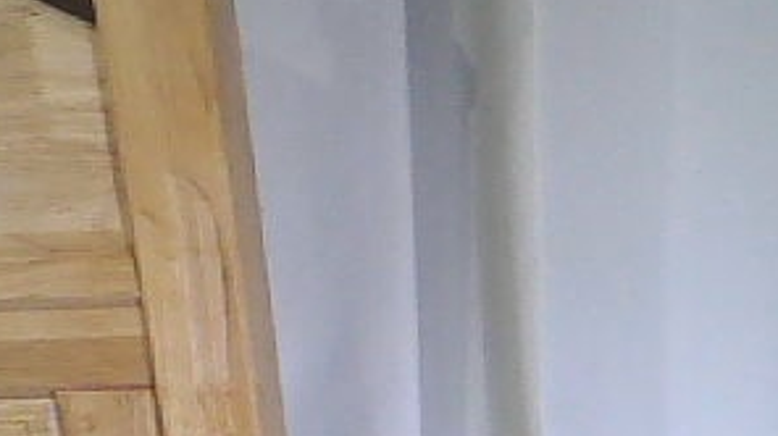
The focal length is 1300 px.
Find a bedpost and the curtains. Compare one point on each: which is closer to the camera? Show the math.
Bedpost: at (216, 342), depth ≈ 75.8 cm
Curtains: at (755, 342), depth ≈ 85.1 cm
Compare the depths: 75.8 < 85.1
Closer to the camera: bedpost
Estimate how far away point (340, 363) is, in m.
0.895
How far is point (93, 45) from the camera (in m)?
0.715
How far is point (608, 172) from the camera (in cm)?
82.1
